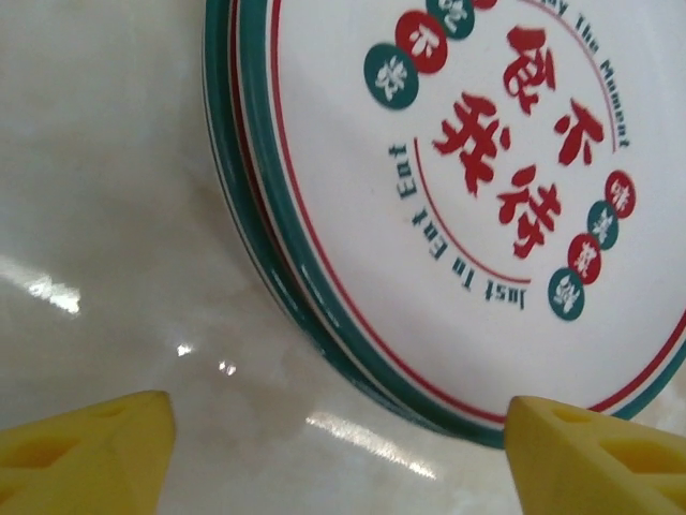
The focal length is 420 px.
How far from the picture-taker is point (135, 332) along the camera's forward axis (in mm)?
108

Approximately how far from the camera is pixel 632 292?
14.3cm

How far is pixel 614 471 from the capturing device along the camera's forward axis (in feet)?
0.20

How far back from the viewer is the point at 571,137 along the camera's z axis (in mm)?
134

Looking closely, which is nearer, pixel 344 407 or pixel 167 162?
pixel 167 162

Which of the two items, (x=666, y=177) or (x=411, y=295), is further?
(x=666, y=177)

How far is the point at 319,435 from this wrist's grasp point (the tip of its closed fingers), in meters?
0.04

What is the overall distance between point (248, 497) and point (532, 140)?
0.13 meters

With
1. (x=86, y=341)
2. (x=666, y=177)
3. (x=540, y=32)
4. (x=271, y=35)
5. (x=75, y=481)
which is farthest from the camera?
(x=666, y=177)

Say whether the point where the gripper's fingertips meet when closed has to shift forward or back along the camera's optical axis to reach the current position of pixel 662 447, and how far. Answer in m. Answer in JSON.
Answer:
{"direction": "back", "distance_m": 0.024}

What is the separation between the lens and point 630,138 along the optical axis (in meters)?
0.15

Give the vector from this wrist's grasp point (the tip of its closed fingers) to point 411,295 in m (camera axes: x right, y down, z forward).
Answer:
(0.018, -0.026, 0.011)

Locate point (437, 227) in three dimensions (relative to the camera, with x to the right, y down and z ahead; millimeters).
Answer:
(27, -9, 111)

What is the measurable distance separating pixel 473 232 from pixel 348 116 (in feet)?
0.15

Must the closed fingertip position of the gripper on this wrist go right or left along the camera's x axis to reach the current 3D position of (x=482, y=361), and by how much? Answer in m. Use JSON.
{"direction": "right", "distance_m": 0.039}

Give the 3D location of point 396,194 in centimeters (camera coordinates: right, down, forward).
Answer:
(1.5, -1.6, 10.5)

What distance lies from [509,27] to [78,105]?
0.12 metres

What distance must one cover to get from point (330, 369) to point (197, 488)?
0.160ft

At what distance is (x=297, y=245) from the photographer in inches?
3.33

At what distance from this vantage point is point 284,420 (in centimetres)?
12.4

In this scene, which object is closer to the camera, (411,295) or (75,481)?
(75,481)

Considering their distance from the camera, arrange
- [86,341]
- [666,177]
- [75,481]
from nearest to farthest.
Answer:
[75,481], [86,341], [666,177]

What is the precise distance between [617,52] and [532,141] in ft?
0.18

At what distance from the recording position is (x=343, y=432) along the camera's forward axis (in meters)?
0.13

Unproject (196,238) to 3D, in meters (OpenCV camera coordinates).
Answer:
(-0.038, -0.006, 0.114)

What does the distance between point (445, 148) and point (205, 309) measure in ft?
0.26

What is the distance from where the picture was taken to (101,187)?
0.343 feet
